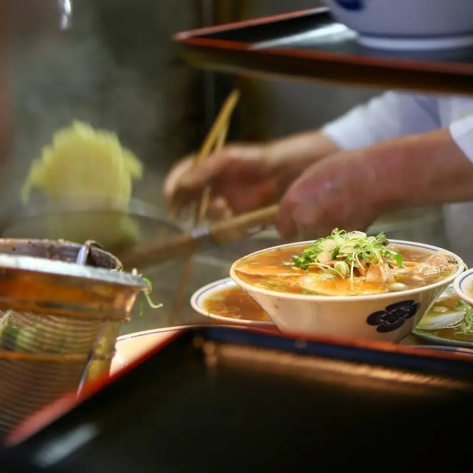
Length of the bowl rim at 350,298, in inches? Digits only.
8.2
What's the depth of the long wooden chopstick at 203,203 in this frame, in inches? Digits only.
53.3
